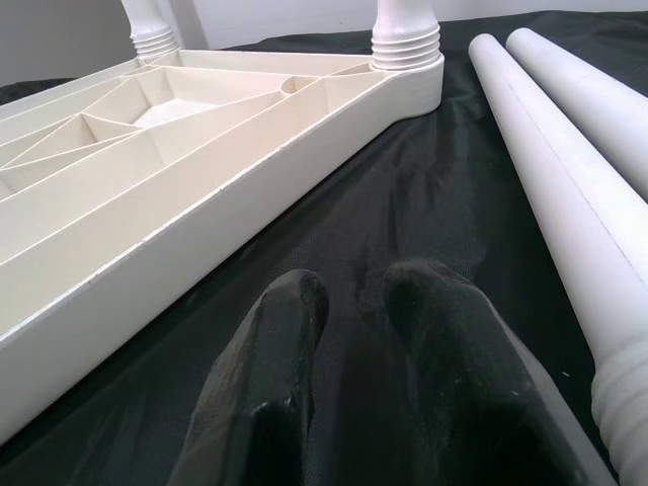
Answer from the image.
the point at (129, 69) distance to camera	39.7 centimetres
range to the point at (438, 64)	23.3 centimetres
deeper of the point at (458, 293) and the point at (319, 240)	the point at (319, 240)
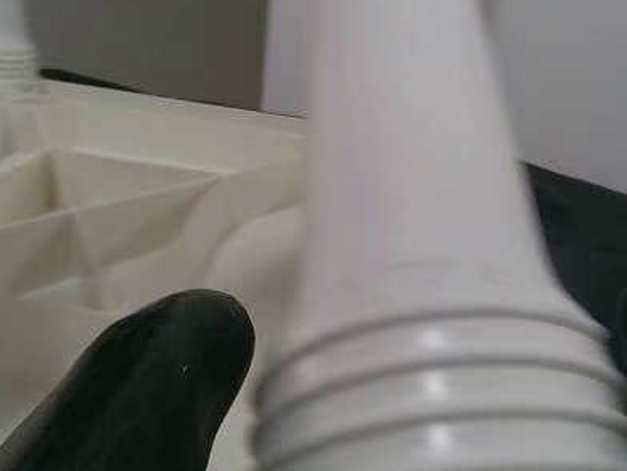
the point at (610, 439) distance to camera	6.6 centimetres
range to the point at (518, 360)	6.6 centimetres
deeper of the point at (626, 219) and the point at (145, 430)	the point at (626, 219)
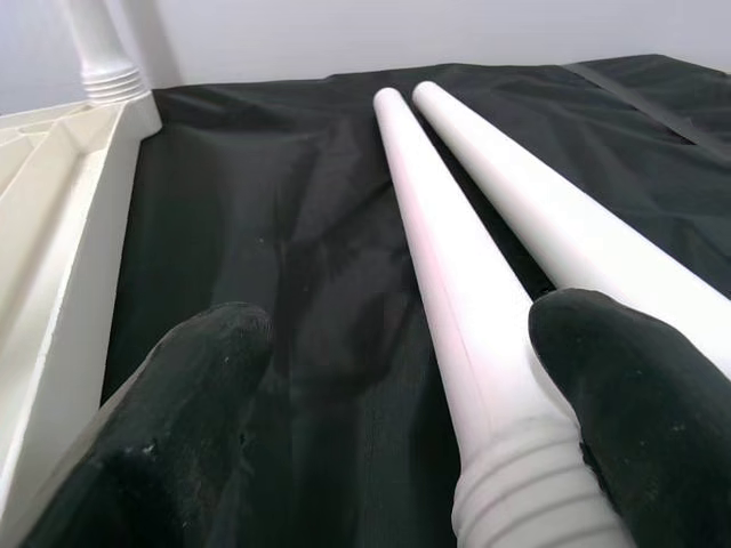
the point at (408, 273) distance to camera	21.1 centimetres
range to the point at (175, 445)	6.0 centimetres
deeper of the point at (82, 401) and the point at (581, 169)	the point at (581, 169)
